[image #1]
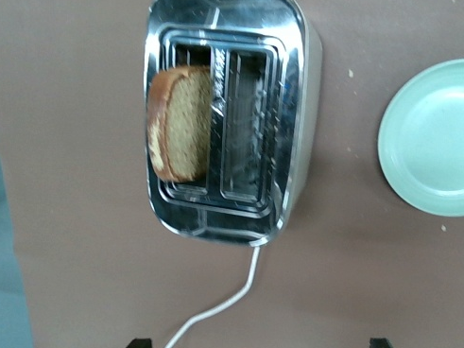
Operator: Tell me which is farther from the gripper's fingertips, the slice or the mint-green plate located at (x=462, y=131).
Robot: The mint-green plate.
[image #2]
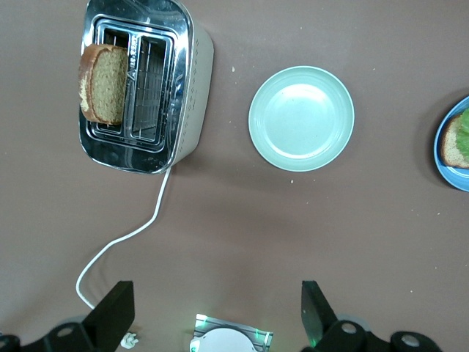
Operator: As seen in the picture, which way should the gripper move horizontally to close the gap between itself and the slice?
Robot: Left.
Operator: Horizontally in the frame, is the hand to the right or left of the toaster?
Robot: Right.
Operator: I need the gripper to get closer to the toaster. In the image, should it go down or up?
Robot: Up.
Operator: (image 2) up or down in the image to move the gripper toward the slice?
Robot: Up.
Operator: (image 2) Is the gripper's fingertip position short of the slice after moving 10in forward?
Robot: No.
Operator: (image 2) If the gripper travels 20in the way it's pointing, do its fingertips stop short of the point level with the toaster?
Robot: No.
